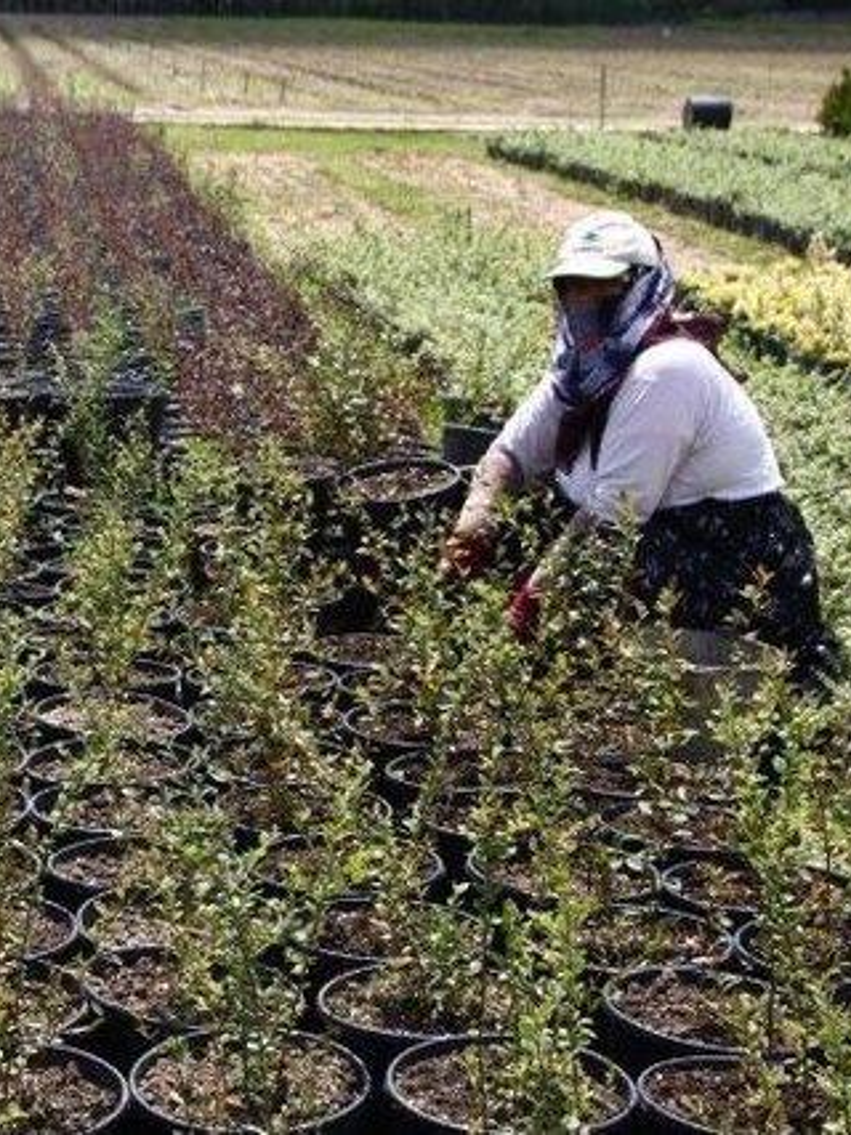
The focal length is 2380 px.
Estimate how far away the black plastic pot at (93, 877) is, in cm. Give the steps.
Endpoints: (46, 892), (129, 843)
True span ≈ 18.5 cm
Span in the image = √((129 - 46)² + (892 - 843)²) = 96 px
Distance from the camera = focal length · true span / span in the image = 2380 · 18.5 / 96 = 458.6 cm
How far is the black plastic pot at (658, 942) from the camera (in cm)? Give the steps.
Endpoints: (585, 946), (728, 935)
True span ≈ 25.7 cm
Span in the image = √((728 - 585)² + (946 - 935)²) = 143 px
Distance from the camera = focal length · true span / span in the image = 2380 · 25.7 / 143 = 427.7 cm
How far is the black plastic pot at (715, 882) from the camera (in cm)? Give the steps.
Endpoints: (660, 870), (758, 901)
True span ≈ 19.8 cm
Span in the image = √((758 - 660)² + (901 - 870)²) = 103 px
Distance from the camera = focal length · true span / span in the image = 2380 · 19.8 / 103 = 457.5 cm
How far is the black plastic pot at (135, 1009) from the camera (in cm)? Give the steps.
Endpoints: (102, 951), (138, 1053)
True span ≈ 17.9 cm
Span in the image = √((138 - 102)² + (1053 - 951)²) = 108 px
Distance from the camera = focal length · true span / span in the image = 2380 · 17.9 / 108 = 394.5 cm
